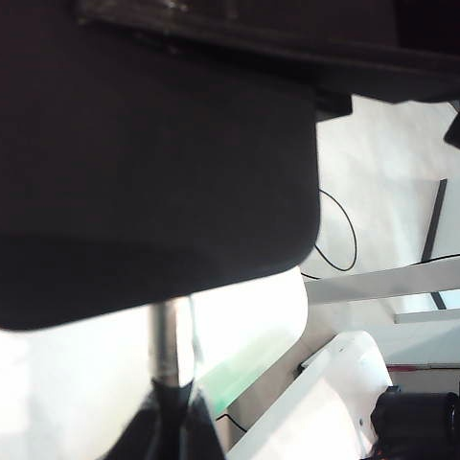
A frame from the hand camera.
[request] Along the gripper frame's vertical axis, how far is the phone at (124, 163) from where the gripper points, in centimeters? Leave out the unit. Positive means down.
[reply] -5.1
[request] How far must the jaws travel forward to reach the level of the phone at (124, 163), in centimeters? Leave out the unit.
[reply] 1.3
